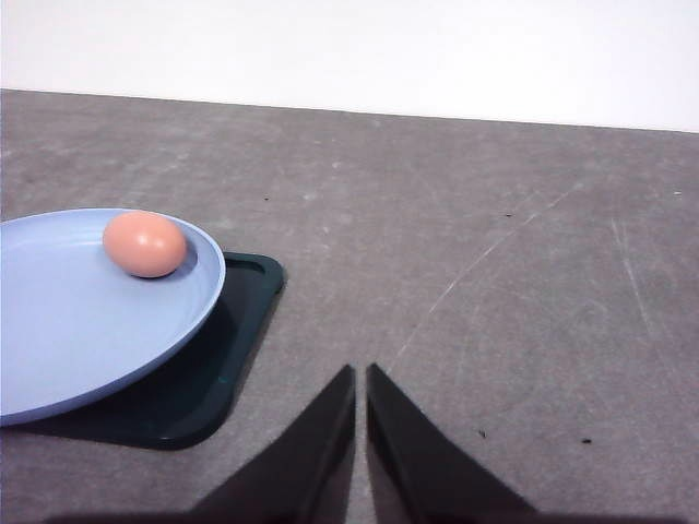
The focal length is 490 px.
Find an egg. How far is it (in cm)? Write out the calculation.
Position in the image: (145, 243)
Endpoints: (103, 232), (186, 256)
Apparent size = √((186 − 103)² + (256 − 232)²) = 86 px
Actual size ≈ 5.4 cm
Depth = focal length × actual size ÷ apparent size = 490 × 5.4 ÷ 86 = 30.8 cm
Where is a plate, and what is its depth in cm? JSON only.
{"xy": [76, 329], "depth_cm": 29.7}
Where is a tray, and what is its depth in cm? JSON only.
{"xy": [235, 329], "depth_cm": 30.6}
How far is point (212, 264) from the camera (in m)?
0.33
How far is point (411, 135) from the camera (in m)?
0.63
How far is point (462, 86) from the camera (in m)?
0.67
